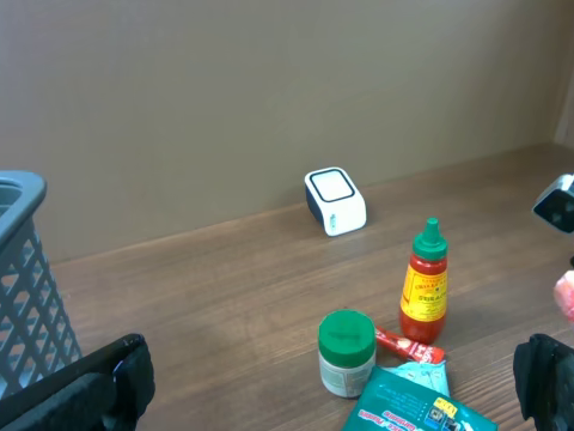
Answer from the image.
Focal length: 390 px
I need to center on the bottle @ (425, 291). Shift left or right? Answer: Right
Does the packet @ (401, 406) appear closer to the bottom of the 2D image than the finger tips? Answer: Yes
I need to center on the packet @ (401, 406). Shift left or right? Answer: Right
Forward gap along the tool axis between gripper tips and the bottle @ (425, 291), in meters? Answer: 0.313 m
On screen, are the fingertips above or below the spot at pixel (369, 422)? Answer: Above
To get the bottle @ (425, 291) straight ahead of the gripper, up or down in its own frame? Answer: Down
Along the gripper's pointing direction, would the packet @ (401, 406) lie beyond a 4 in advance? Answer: Yes
